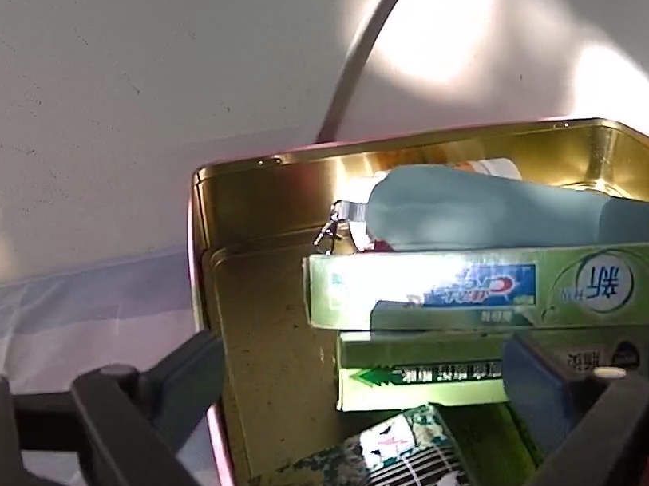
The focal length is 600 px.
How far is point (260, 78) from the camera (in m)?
0.37
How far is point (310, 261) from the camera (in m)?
0.24
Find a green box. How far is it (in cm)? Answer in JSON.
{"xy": [647, 283], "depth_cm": 20.6}
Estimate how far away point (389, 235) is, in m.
0.27
